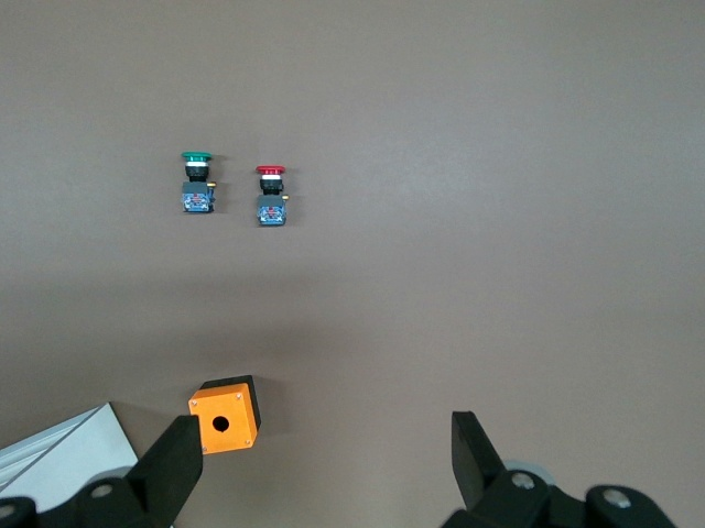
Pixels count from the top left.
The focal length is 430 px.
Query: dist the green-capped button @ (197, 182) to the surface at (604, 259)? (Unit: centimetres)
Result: 57.6 centimetres
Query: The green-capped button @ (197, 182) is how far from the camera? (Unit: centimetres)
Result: 55.8 centimetres
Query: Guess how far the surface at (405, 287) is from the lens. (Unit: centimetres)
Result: 60.8 centimetres
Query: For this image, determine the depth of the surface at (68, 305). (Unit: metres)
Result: 0.596 metres
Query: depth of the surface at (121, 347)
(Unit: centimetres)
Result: 60.6 centimetres
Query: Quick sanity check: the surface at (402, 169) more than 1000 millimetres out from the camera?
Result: No
